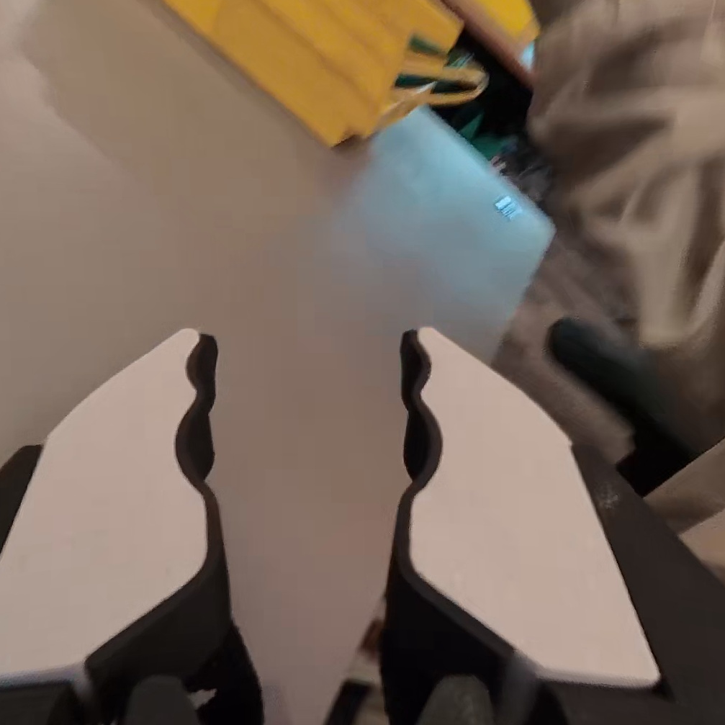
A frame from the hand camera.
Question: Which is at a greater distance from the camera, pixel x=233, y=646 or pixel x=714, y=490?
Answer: Pixel x=714, y=490

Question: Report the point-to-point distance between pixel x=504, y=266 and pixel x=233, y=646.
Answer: About 448 mm

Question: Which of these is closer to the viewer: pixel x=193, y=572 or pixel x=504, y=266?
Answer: Pixel x=193, y=572

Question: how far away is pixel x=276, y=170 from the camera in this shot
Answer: About 402 mm

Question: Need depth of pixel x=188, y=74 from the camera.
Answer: About 412 mm

